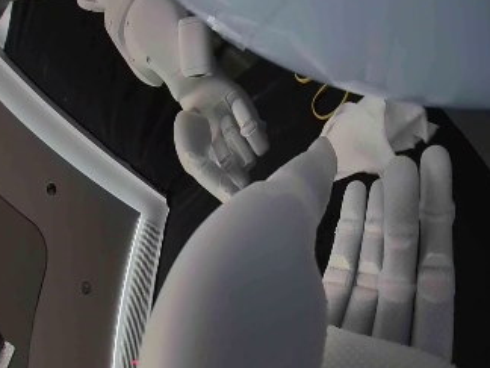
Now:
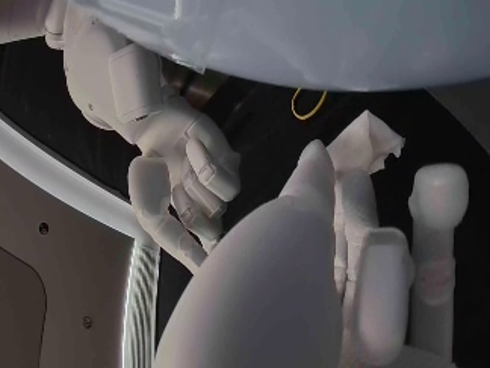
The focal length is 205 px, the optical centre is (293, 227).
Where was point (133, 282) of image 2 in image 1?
[135, 256]
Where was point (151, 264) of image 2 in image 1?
[155, 240]
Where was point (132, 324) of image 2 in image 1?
[129, 297]
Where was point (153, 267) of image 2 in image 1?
[156, 243]
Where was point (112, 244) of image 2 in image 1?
[117, 215]
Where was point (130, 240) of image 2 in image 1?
[136, 214]
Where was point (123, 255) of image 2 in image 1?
[127, 228]
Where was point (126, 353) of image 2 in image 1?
[121, 324]
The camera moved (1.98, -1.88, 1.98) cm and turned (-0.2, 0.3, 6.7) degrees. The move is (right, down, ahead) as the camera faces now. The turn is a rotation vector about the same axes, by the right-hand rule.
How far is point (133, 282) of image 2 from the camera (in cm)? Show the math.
Same point in image 1: (135, 256)
Lens distortion: too large to triangulate
Depth by eye ≈ 102.2 cm
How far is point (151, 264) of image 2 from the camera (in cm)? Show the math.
Same point in image 1: (155, 240)
Lens distortion: too large to triangulate
Depth by eye ≈ 115.7 cm
